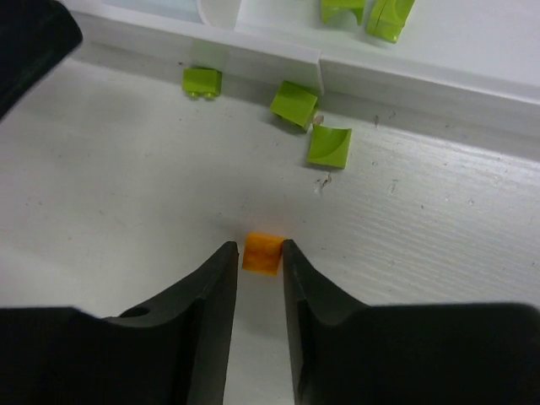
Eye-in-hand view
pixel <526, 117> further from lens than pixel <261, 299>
no

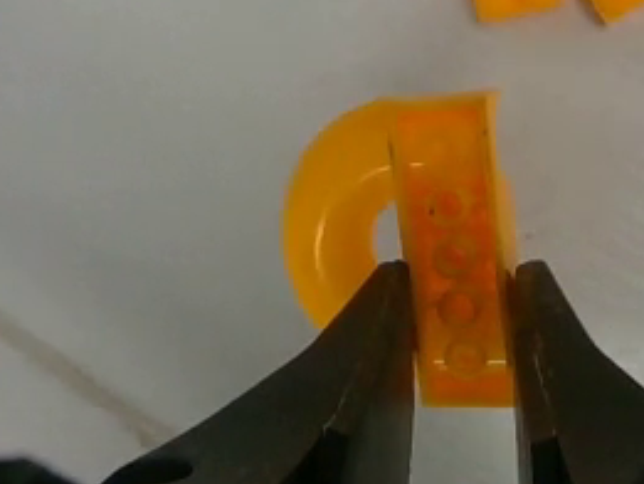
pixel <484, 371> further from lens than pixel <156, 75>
no

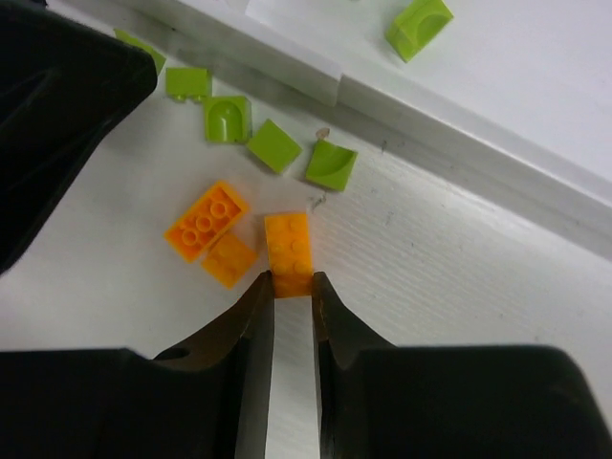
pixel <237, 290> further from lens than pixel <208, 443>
yes

